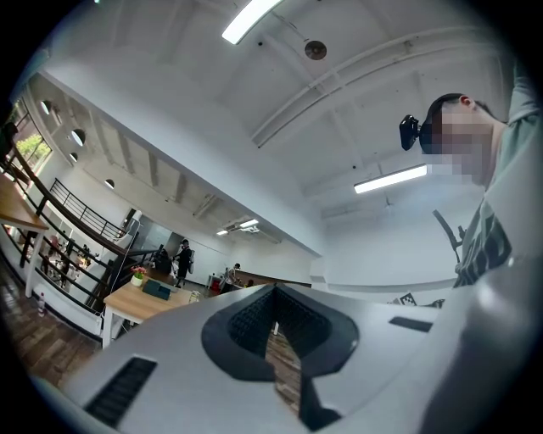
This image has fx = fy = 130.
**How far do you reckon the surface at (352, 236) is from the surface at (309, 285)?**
Straight-line distance, the surface at (352, 236) to the surface at (309, 285): 1.74 m.

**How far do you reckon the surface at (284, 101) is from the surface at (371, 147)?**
Straight-line distance, the surface at (284, 101) to the surface at (371, 147): 1.64 m.

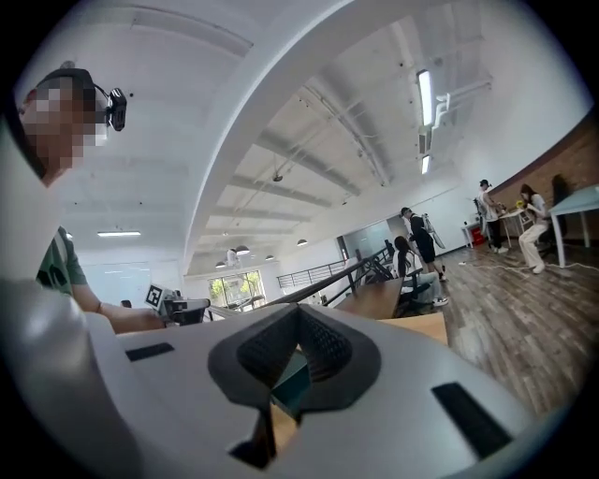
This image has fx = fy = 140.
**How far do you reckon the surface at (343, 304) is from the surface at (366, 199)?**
Straight-line distance, the surface at (343, 304) to the surface at (366, 199): 5.68 m.

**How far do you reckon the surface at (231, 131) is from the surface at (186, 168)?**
Straight-line distance, the surface at (231, 131) to the surface at (186, 168): 2.78 m.

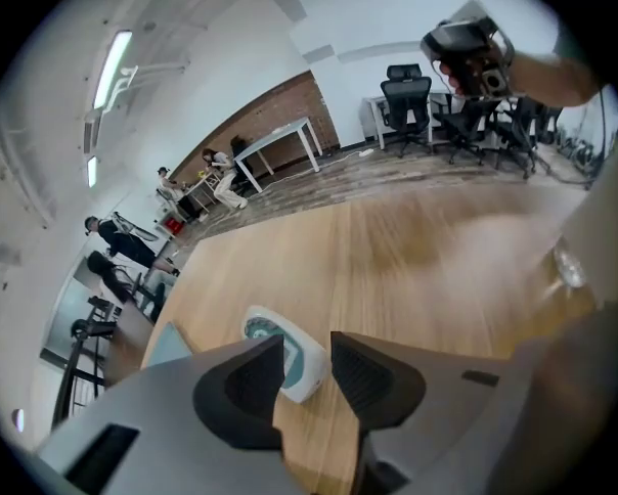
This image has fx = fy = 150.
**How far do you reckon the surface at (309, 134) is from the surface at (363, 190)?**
Straight-line distance, the surface at (309, 134) to the surface at (363, 190): 1.74 m.

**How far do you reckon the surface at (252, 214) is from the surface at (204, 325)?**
Straight-line distance, the surface at (252, 214) to the surface at (204, 325): 2.27 m.

